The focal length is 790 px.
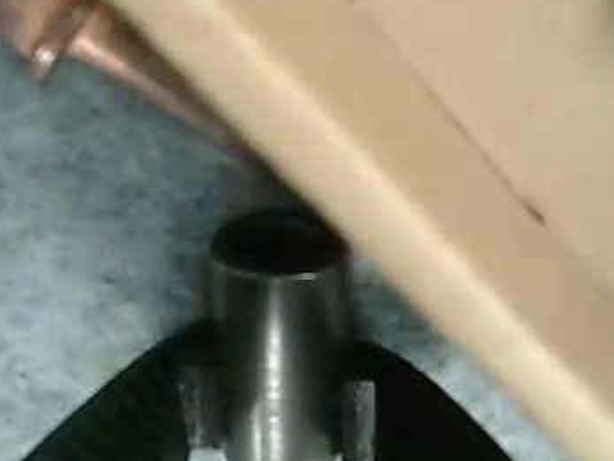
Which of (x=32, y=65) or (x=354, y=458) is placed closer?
(x=32, y=65)

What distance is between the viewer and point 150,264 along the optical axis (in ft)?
0.36

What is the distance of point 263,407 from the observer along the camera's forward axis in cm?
10.4

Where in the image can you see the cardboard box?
(261,43)

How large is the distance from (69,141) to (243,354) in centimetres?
3.5

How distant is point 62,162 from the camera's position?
0.10 metres

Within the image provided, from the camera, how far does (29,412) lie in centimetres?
12.3

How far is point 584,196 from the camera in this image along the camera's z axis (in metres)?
0.10

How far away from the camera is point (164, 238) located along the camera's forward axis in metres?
0.11

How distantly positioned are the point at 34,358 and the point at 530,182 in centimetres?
7.5

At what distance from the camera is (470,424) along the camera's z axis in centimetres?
10.3

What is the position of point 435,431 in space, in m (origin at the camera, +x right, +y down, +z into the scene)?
(0.016, 0.026, 0.101)

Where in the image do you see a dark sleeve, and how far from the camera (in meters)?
(282, 340), 0.099 meters

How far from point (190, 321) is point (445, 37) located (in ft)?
0.17

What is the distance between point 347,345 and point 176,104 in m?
0.04

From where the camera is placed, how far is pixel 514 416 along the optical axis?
121 mm

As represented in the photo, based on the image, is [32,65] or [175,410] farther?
[175,410]

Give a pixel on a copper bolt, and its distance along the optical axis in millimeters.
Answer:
(64,29), 82 millimeters

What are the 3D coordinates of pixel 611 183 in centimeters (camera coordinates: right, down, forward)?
(3.9, -0.6, 10.0)
